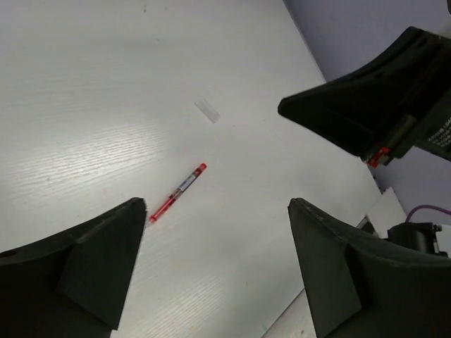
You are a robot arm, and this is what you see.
Looking down the gripper's axis, the fingertips are behind the pen by 4.6 inches.
Seen from the wrist camera, the pen is offset from the fingertips by 2.4 inches to the left.
